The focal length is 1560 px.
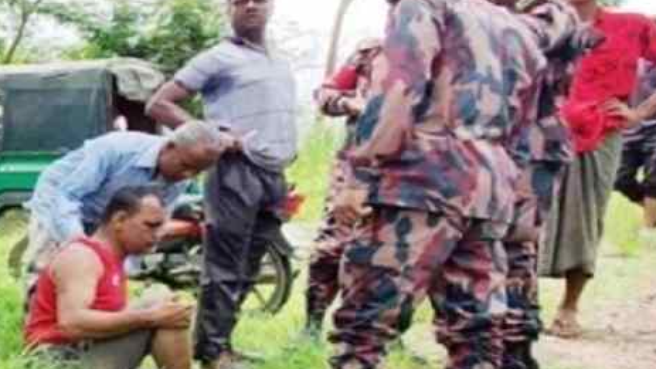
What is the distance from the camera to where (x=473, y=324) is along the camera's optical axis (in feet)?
11.8

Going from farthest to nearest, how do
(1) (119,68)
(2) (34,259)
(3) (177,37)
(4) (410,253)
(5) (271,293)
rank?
(3) (177,37) → (1) (119,68) → (5) (271,293) → (2) (34,259) → (4) (410,253)

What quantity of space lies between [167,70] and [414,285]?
9199 mm

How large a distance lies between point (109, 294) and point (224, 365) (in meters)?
0.82

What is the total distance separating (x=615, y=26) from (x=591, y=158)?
0.44m

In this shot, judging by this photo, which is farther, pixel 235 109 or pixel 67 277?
pixel 235 109

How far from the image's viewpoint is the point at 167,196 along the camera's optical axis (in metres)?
4.31

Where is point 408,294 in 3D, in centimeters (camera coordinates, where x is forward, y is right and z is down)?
(348, 18, 25)

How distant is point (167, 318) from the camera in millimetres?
3830

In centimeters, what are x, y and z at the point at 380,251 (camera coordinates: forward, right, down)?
(346, 12, 15)

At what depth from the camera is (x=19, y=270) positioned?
21.0 feet

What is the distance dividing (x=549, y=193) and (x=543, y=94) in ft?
1.13

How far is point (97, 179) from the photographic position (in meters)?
4.25

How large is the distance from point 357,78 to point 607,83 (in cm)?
81

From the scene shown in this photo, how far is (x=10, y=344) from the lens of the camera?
468 centimetres

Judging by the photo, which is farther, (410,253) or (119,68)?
(119,68)

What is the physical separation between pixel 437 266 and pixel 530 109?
65 centimetres

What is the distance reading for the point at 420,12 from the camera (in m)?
3.43

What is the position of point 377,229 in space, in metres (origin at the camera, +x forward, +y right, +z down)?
(3.48, 0.11, 0.10)

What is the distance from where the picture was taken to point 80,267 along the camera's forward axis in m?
3.82

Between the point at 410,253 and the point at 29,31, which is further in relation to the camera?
the point at 29,31

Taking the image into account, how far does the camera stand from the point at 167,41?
42.6 ft

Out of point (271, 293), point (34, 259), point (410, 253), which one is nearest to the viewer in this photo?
point (410, 253)
